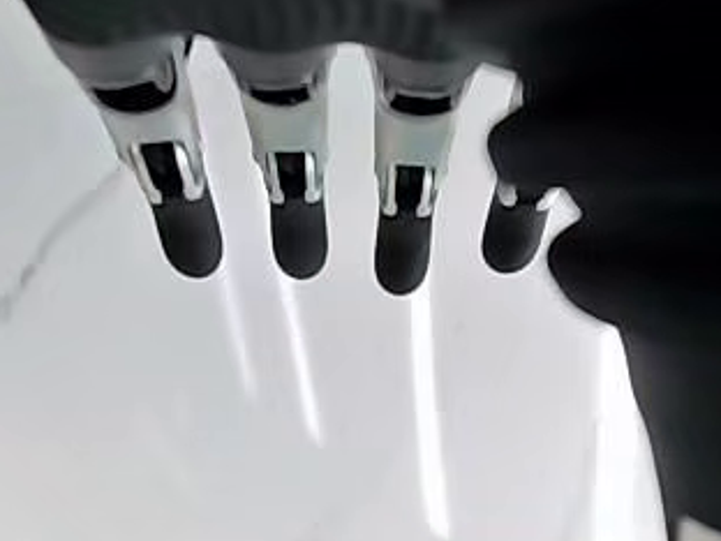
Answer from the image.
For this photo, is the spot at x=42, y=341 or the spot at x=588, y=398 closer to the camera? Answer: spot at x=42, y=341
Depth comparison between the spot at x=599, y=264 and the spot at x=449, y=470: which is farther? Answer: spot at x=449, y=470
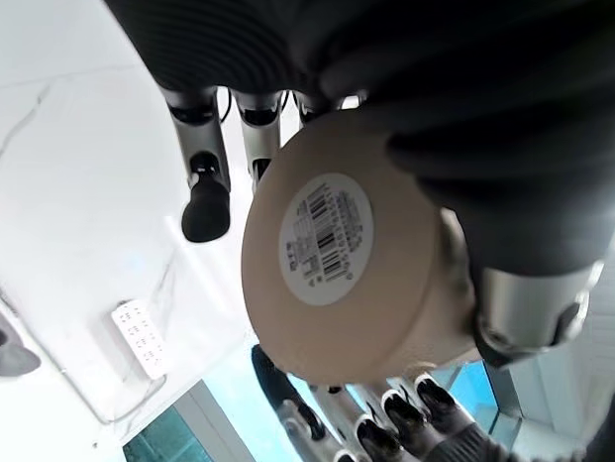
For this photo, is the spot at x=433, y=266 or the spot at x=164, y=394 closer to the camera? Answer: spot at x=433, y=266
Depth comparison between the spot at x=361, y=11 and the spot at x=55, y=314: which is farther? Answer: spot at x=55, y=314
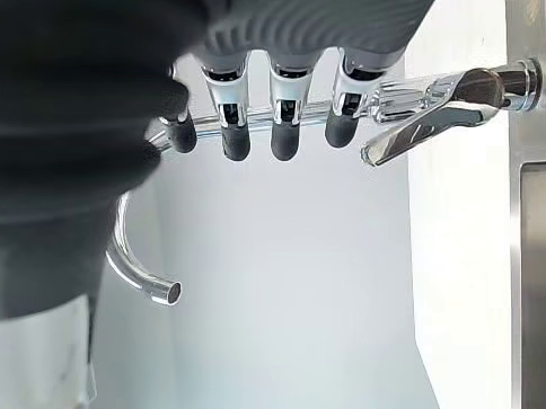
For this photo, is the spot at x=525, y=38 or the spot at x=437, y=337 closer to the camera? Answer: spot at x=525, y=38
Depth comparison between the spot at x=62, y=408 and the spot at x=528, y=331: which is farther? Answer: spot at x=528, y=331
